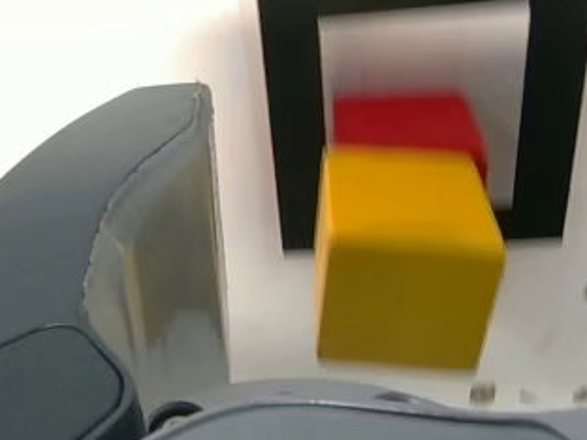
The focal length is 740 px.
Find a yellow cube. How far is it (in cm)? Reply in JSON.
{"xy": [411, 251], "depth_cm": 17.2}
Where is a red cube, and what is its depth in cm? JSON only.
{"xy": [411, 119], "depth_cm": 21.8}
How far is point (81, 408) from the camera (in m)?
0.067
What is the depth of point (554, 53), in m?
0.219
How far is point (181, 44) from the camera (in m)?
0.231
